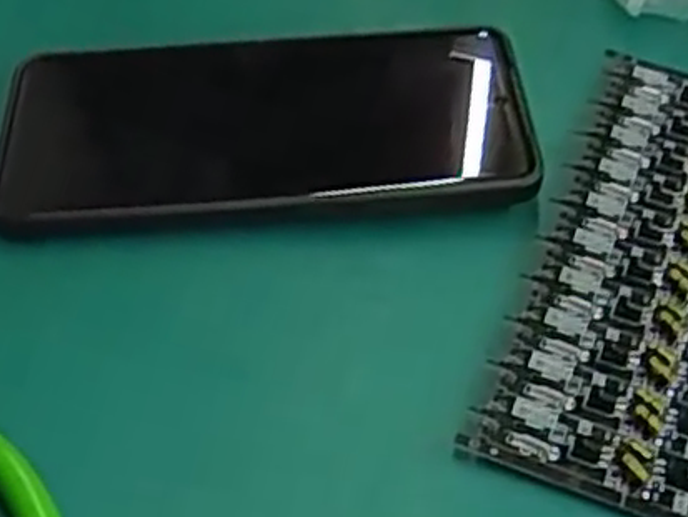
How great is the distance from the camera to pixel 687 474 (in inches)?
9.83

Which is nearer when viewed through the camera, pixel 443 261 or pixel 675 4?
pixel 443 261

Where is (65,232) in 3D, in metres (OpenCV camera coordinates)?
(-0.083, -0.008, 0.308)

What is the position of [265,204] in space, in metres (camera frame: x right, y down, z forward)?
(-0.023, -0.016, 0.301)

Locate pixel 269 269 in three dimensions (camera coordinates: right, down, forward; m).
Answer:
(-0.023, 0.003, 0.312)

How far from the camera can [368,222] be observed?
1.008ft

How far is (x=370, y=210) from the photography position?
0.31 meters

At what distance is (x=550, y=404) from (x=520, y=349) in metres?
0.02

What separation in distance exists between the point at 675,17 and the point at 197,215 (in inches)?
7.39

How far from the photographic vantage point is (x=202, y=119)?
0.33 meters

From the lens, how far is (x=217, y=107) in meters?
0.33

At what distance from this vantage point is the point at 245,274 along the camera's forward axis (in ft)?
1.02

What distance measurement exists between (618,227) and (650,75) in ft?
0.23

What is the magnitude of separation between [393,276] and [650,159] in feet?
0.29

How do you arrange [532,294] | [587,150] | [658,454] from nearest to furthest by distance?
[658,454], [532,294], [587,150]

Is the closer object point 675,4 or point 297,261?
point 297,261

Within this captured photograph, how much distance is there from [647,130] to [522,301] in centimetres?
8.1

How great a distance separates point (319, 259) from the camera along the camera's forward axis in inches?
12.17

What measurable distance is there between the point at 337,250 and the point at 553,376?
0.08 meters

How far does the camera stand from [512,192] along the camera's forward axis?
30.6cm

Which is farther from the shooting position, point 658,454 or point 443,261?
point 443,261

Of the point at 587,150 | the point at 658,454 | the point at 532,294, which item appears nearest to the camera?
the point at 658,454

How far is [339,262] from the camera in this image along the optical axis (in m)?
0.31
